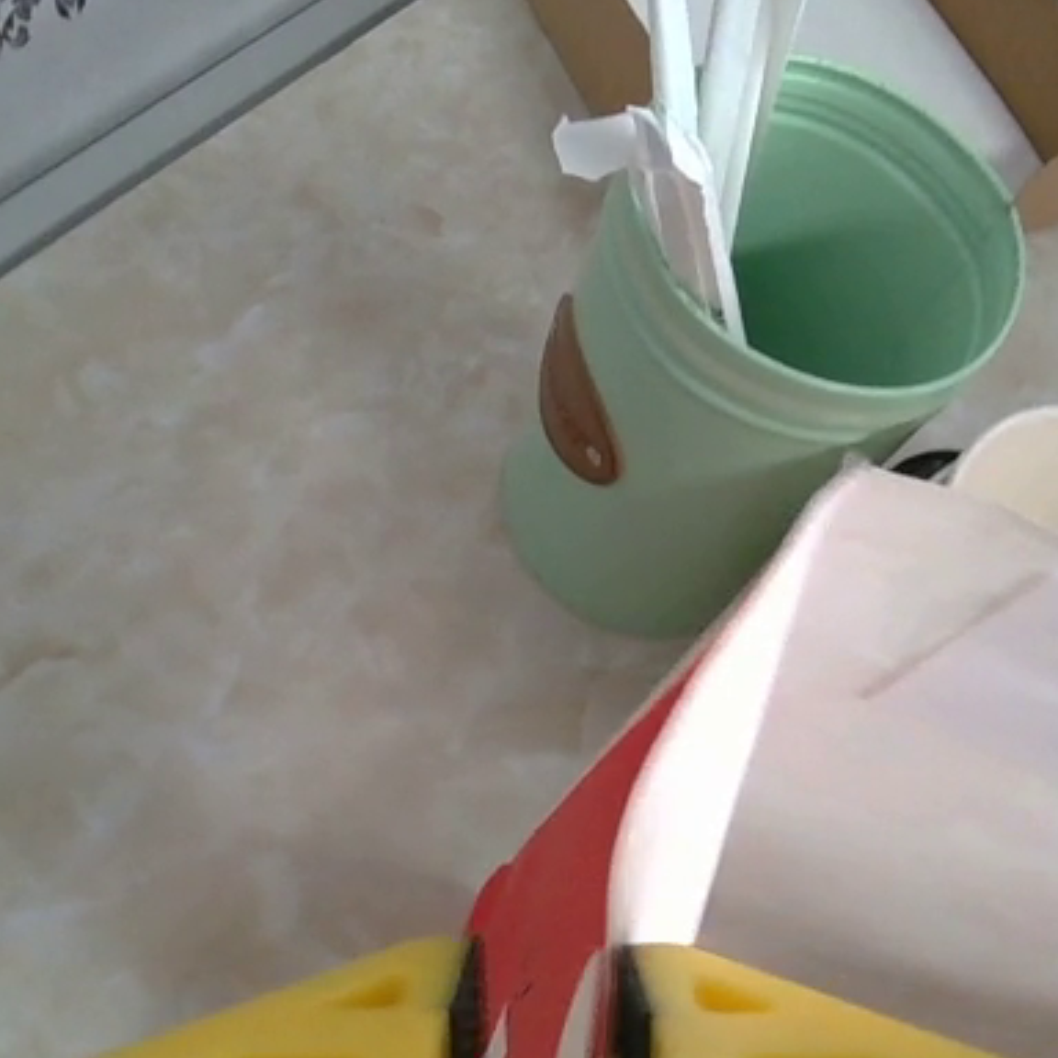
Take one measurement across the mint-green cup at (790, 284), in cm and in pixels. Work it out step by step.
Real size: about 18.1 cm
Edges: (513, 545), (949, 136)
Size in the image = sqrt((949 - 513)^2 + (545 - 136)^2) = 598 px
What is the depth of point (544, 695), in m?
0.36
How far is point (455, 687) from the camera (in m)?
0.36
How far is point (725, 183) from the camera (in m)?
0.28
